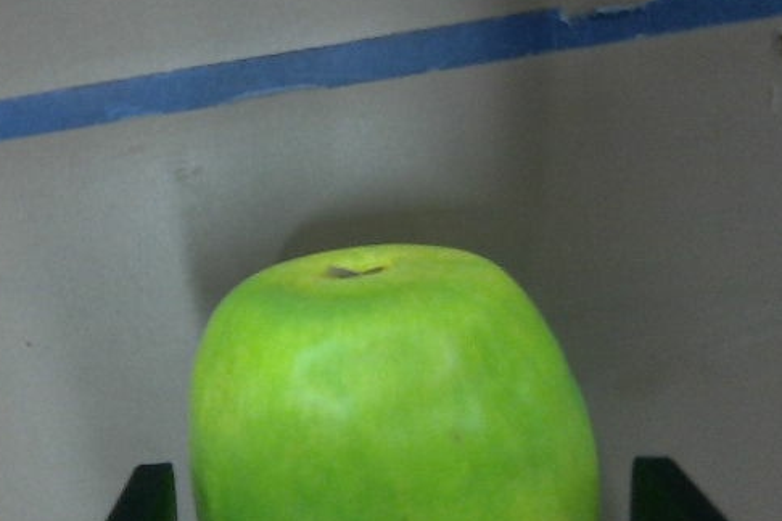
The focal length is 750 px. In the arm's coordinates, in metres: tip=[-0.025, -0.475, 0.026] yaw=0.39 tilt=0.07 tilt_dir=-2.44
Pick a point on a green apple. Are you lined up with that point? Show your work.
Green apple: at (391, 439)
Spot straight below the gripper: (398, 477)
Offset right in the picture ≈ 0.000 m
Offset up in the picture ≈ 0.021 m
Picture right, in the arm's axes = (cos(yaw), sin(yaw)) = (cos(0.39), sin(0.39)) = (0.925, 0.380)
Picture up, in the arm's axes = (-sin(yaw), cos(yaw)) = (-0.380, 0.925)
Move = offset right × picture right + offset up × picture up = 0.000 × (0.925, 0.380) + 0.021 × (-0.380, 0.925) = (-0.008, 0.019) m
New position = tip + move = (-0.025, -0.475) + (-0.008, 0.019) = (-0.033, -0.456) m
Length of the move = √((-0.008)² + 0.019²) = 0.021 m
Lined up (within 0.02 m)? 0.021 ≥ 0.02, so no
